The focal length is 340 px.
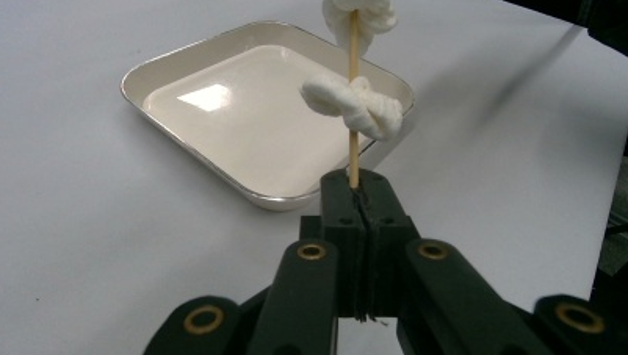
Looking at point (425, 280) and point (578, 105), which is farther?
point (578, 105)

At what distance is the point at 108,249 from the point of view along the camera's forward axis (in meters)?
0.153

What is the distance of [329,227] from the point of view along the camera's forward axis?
0.080 metres

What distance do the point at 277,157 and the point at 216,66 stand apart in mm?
105

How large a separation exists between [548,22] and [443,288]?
491 mm

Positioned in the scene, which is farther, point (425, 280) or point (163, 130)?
point (163, 130)

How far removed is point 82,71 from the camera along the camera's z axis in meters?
0.238

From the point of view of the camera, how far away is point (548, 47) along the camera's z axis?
1.188 ft

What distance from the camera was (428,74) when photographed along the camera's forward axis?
294 mm

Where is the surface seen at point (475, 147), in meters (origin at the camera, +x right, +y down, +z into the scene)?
(0.111, -0.021, 0.233)

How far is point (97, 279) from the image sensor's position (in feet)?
0.471

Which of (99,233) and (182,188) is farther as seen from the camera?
(182,188)

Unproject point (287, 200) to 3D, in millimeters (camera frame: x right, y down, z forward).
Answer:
(-13, 11, 161)

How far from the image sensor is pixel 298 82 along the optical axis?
10.08 inches

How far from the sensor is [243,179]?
0.188m

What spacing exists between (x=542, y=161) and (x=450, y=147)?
0.066 meters

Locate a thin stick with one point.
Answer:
(354,154)

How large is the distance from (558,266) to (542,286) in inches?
0.75
